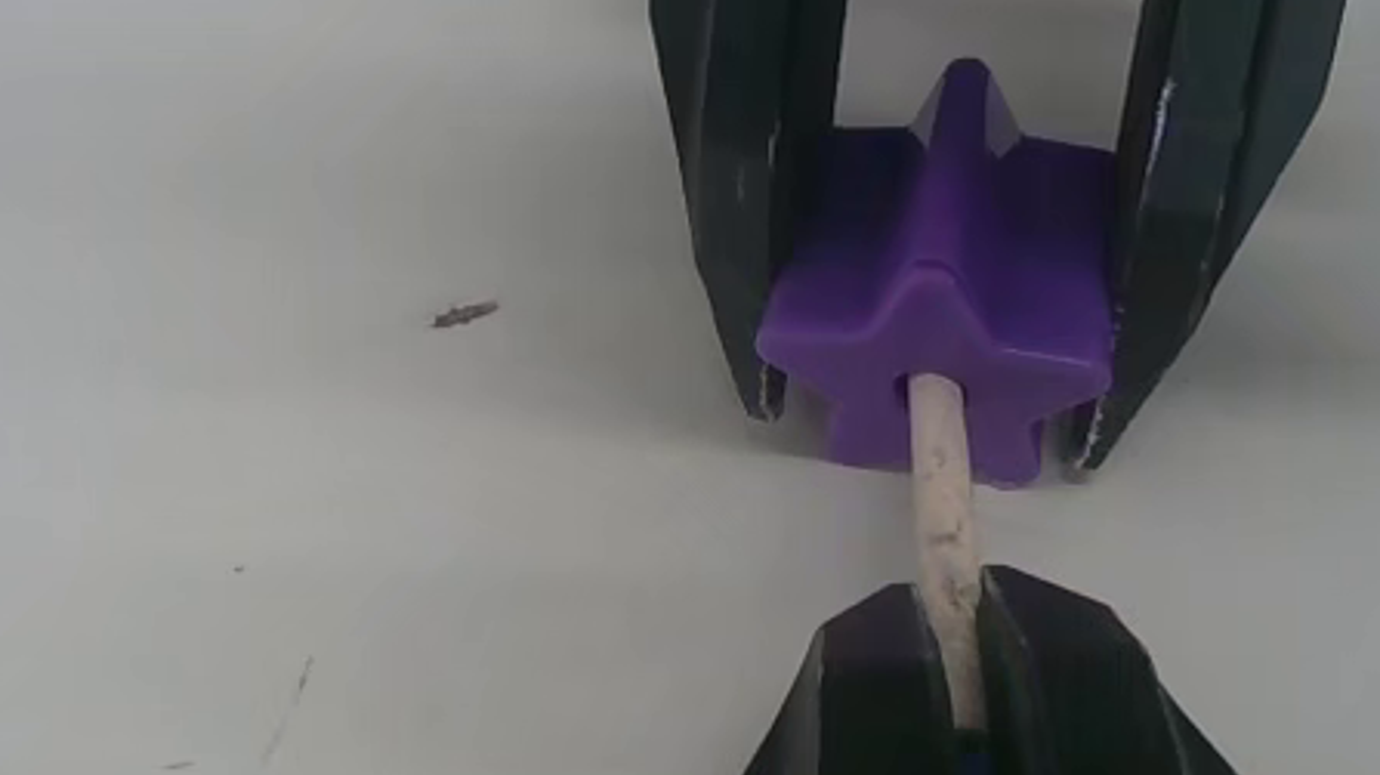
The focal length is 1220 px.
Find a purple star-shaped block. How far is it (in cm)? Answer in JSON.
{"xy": [955, 236], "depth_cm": 10.6}
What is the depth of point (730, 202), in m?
0.108
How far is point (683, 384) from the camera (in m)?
0.127
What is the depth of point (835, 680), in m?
0.076
